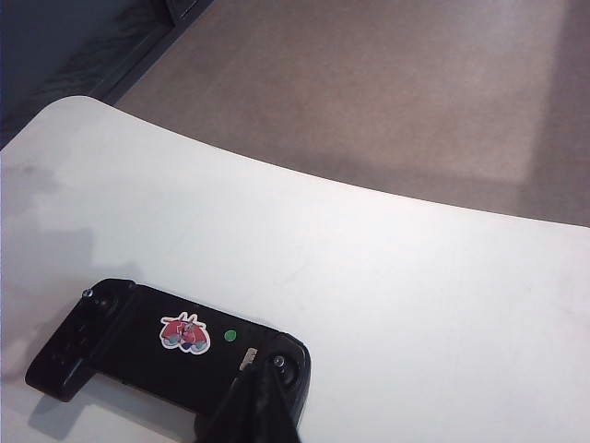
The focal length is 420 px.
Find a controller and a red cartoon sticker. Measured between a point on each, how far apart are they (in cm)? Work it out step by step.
Controller: at (171, 346), depth: about 34.7 cm
Red cartoon sticker: at (182, 332), depth: about 35.3 cm
Offset in the image plane: about 1.3 cm
Depth offset = 35.3 - 34.7 = 0.6 cm
Distance = sqrt(offset in the image plane^2 + depth offset^2) = sqrt(1.3^2 + 0.6^2) = 1.4 cm
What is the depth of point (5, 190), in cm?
49.8
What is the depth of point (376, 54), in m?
1.724
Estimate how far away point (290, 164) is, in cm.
145.7
